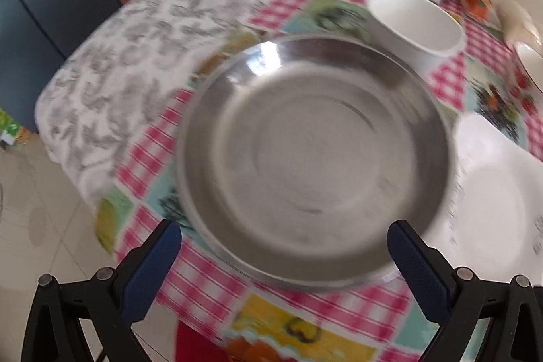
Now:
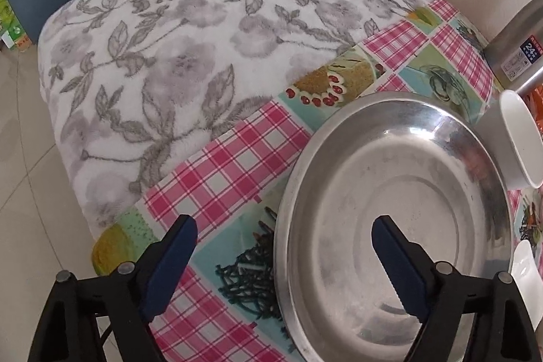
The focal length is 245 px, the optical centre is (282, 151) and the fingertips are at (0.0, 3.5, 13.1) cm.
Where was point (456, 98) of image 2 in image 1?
[350, 24]
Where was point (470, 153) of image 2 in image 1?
[357, 57]
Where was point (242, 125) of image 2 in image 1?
[164, 111]
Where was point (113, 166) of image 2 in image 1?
[98, 166]
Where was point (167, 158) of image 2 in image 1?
[126, 148]
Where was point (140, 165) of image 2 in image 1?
[113, 158]
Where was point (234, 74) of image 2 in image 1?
[158, 84]
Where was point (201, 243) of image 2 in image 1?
[150, 189]
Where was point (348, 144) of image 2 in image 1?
[225, 96]
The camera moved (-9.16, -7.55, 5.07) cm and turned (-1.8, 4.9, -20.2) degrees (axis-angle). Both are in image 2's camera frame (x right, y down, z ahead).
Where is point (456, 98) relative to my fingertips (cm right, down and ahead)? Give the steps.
In image 1: (350, 24)
Lens distortion: too large to triangulate
Depth by eye ≈ 23.5 cm
Right of the camera ≈ 20.9 cm
Down from the camera ≈ -6.4 cm
Offset = (right, down, depth) - fingertips = (20.9, -6.4, 23.5) - (0.0, 3.5, 13.1) = (20.9, -9.9, 10.4) cm
Would the fingertips close on that exact spot? no
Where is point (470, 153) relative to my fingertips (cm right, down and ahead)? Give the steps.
In image 1: (357, 57)
Lens distortion: too large to triangulate
Depth by eye ≈ 18.1 cm
Right of the camera ≈ 17.7 cm
Down from the camera ≈ 0.2 cm
Offset = (right, down, depth) - fingertips = (17.7, 0.2, 18.1) - (0.0, 3.5, 13.1) = (17.7, -3.3, 5.0) cm
Would the fingertips close on that exact spot? no
